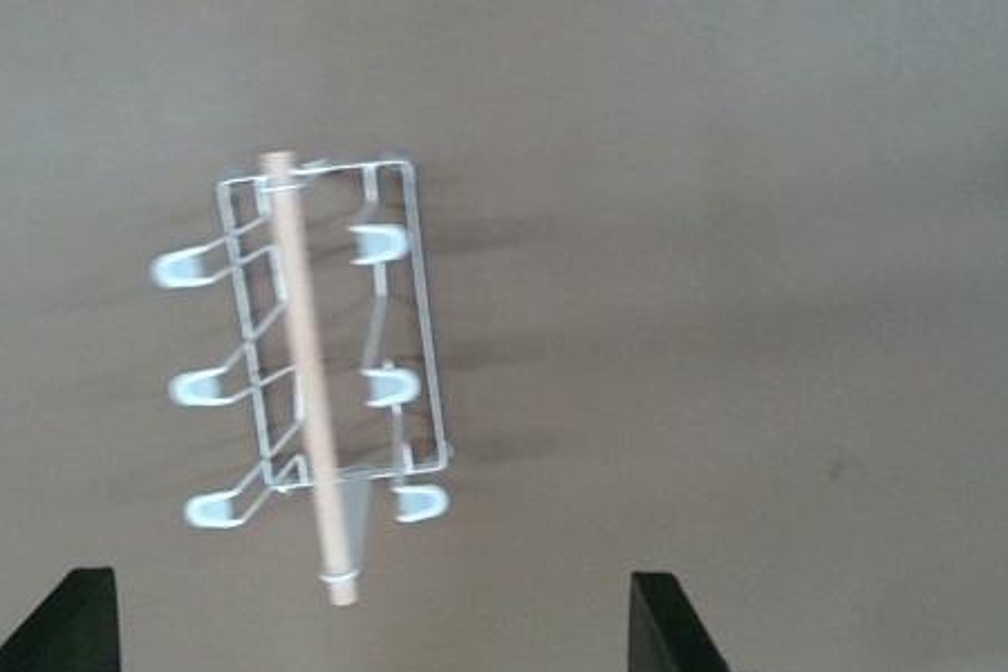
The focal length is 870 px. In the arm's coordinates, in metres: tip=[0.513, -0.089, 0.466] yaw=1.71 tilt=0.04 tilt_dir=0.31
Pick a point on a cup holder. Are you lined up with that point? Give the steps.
Cup holder: at (388, 388)
Going straight down, the gripper lands at: (409, 298)
Error right in the picture: about -0.010 m
Error up in the picture: about -0.029 m
Picture right, in the arm's axes = (cos(yaw), sin(yaw)) = (cos(1.71), sin(1.71)) = (-0.139, 0.990)
Picture up, in the arm's axes = (-sin(yaw), cos(yaw)) = (-0.990, -0.139)
Move = error right * picture right + error up * picture up = -0.010 * (-0.139, 0.990) + (-0.029) * (-0.990, -0.139) = (0.030, -0.006) m
New position = tip + move = (0.513, -0.089) + (0.030, -0.006) = (0.543, -0.095) m
Length of the move = sqrt(0.030^2 + (-0.006)^2) = 0.031 m
Lined up (within 0.02 m)? 0.031 >= 0.02, so no
